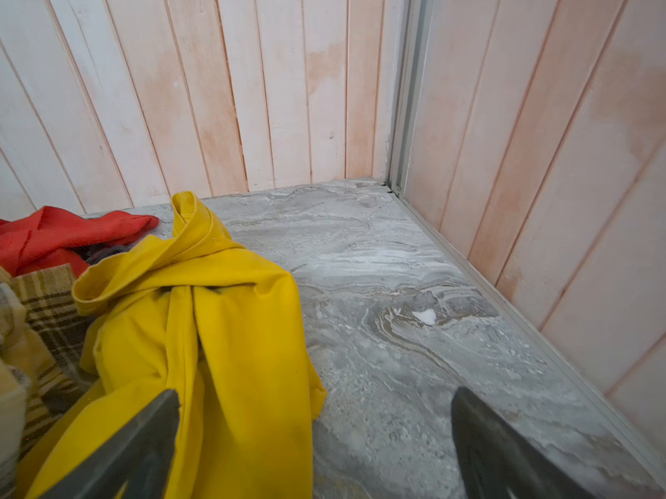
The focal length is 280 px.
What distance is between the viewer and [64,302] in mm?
213

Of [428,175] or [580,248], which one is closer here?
[580,248]

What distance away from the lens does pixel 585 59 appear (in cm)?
25.3

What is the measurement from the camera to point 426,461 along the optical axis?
0.19 meters

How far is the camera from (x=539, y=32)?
284mm

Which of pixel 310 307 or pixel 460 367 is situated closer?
pixel 460 367

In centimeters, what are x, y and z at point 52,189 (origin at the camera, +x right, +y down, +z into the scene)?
(-45.7, -9.1, 42.2)

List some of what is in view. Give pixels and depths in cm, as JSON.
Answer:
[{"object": "red cloth", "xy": [55, 238], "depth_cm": 26.4}]

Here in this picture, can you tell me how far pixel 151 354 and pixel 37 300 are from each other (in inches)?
5.10

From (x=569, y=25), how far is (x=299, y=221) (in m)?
0.34

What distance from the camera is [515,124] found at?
12.72 inches

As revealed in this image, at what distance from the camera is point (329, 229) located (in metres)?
0.40

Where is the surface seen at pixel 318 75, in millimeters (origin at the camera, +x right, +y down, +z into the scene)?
(-25, -266, 449)

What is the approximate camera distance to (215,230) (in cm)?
21.5

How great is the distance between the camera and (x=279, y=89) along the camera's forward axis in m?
0.44

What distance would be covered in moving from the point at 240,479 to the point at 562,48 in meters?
0.40

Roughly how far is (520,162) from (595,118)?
73 millimetres
